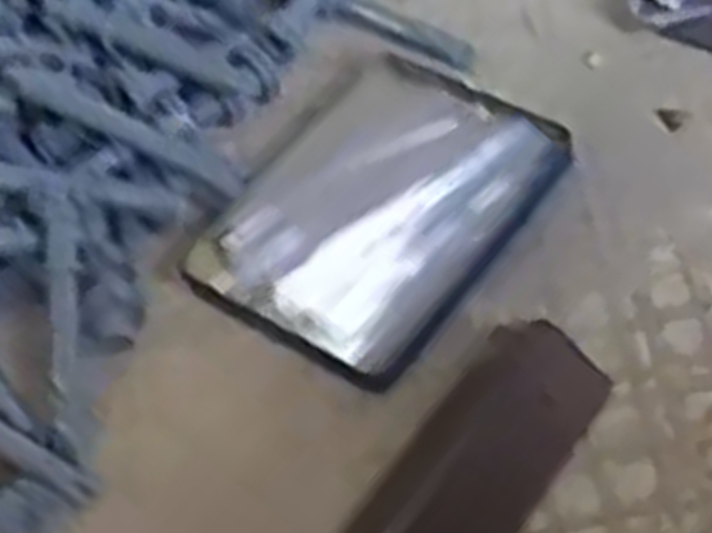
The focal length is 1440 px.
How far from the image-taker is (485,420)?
46.6 cm

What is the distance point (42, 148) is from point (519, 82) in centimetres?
18.5

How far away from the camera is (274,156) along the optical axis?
0.583 m

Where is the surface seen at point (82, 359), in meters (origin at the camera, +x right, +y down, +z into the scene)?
(-0.094, 0.032, 0.513)

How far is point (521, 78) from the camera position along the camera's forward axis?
0.562 m

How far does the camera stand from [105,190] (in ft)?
1.766

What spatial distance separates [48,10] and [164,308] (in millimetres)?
138

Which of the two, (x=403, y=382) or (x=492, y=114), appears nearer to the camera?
(x=403, y=382)

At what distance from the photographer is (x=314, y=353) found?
0.504m

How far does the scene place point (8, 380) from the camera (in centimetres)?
51.8

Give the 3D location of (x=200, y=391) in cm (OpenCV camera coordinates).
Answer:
(-5.3, 4.3, 50.7)

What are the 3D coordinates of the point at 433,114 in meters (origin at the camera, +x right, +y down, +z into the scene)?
(0.031, -0.060, 0.566)

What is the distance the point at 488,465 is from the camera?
0.462 metres

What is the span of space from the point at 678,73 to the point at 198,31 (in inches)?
7.81

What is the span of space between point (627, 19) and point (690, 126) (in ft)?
0.193

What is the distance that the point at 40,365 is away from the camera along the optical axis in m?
0.519

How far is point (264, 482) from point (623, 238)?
15.6cm

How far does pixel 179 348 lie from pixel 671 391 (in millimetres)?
173

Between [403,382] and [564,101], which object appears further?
[564,101]

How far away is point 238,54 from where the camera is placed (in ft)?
1.890
